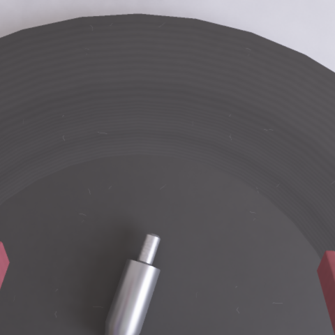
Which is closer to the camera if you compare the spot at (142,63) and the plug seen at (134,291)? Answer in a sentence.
When the spot at (142,63) and the plug seen at (134,291) are compared by distance to the camera, the closer is the plug seen at (134,291).
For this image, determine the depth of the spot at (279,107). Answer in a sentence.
The spot at (279,107) lies at roughly 16.9 centimetres from the camera.
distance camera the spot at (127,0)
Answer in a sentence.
The spot at (127,0) is at a depth of 19.3 centimetres.
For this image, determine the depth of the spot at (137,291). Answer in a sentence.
The distance between the lens and the spot at (137,291) is 14.4 centimetres.
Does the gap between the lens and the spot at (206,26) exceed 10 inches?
No
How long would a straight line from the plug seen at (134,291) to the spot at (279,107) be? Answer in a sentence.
The distance from the plug seen at (134,291) to the spot at (279,107) is 8.8 centimetres.
